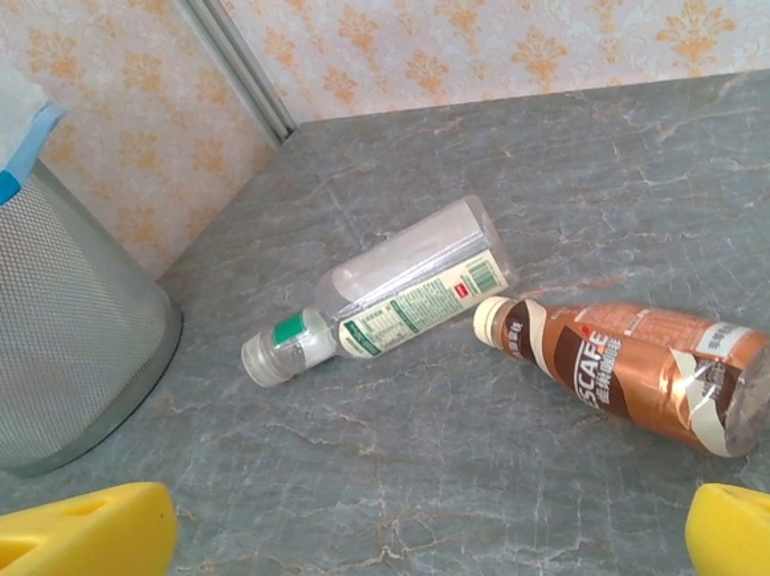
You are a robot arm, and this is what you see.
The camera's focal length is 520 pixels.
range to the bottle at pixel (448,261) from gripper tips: 24.8cm
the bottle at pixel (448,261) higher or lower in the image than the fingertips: higher
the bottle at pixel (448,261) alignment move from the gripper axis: 1.2cm right, then 4.3cm down
